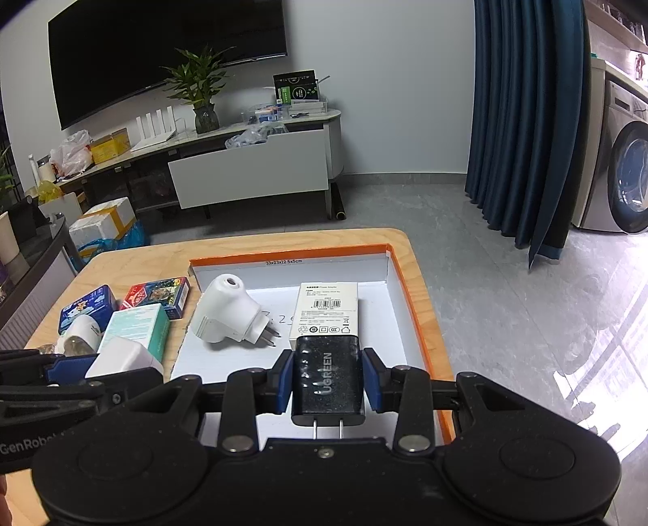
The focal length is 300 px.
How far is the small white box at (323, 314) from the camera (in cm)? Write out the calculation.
Physical span ≈ 5.9 cm
Edge pixels: (293, 315), (358, 314)
Span in pixels = √((358 - 293)² + (315 - 314)²) = 65 px
Depth = focal length × physical span / span in pixels = 300 × 5.9 / 65 = 27.2 cm
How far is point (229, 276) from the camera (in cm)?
27.3
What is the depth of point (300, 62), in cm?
114.7
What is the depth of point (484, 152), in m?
1.185
